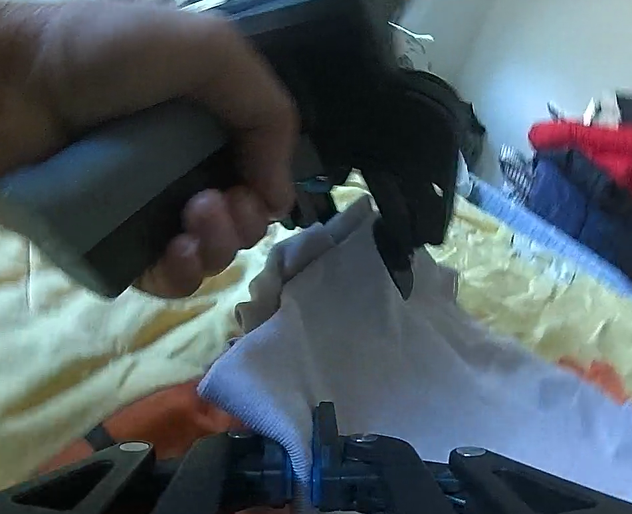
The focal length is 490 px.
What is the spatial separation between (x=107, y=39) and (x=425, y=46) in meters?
2.34

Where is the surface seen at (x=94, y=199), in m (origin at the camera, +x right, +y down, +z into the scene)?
(-0.051, -0.014, 0.105)

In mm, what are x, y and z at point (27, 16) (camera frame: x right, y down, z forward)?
(-69, -60, 94)

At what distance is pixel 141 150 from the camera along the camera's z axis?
114 mm

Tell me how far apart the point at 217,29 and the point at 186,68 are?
1.3cm

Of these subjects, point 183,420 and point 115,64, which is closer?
point 115,64

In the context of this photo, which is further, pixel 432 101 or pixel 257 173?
pixel 432 101

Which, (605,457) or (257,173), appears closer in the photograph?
(257,173)

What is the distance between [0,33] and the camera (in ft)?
0.30

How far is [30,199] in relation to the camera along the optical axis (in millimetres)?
96

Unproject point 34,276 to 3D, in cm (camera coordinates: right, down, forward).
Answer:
(-14.5, 0.8, 22.5)

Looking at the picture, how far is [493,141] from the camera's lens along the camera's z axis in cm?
250.5

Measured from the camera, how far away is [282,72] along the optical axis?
0.15m

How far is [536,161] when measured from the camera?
5.219ft

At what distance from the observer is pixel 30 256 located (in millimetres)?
237

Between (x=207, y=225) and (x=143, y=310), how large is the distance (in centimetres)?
12.6

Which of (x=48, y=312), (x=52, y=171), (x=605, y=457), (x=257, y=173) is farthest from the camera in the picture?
(x=605, y=457)

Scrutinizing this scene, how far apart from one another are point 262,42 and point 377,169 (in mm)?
68

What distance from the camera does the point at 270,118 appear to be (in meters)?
0.13

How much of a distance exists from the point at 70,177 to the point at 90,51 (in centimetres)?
3.0

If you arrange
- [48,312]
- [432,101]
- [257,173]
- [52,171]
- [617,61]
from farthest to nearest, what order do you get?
[617,61] > [48,312] > [432,101] > [257,173] > [52,171]

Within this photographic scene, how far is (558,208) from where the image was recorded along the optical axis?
1.38 meters
